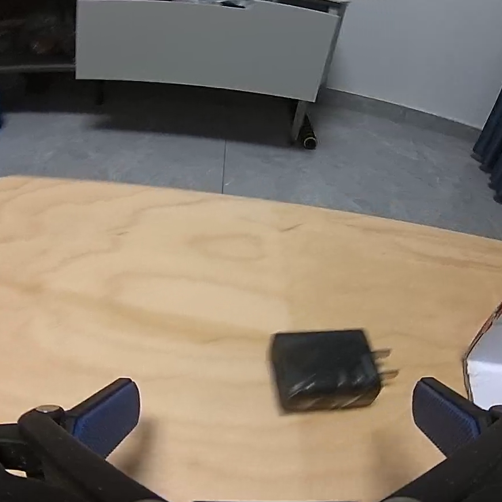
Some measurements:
[request] What does the black charger measure across?
[reply] 51 mm.
[request] From the camera, how far is the black charger?
[reply] 184 mm.
